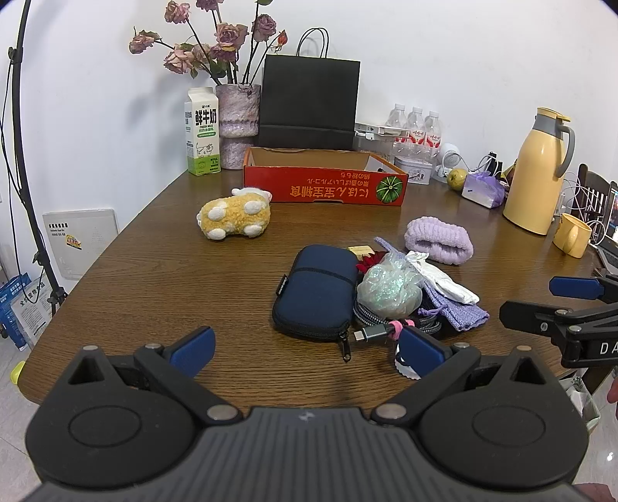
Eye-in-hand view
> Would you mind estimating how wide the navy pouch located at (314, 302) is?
73 millimetres
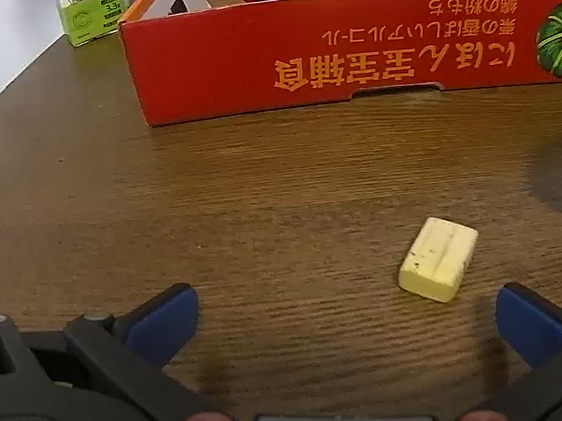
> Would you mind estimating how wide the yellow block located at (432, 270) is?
23 millimetres
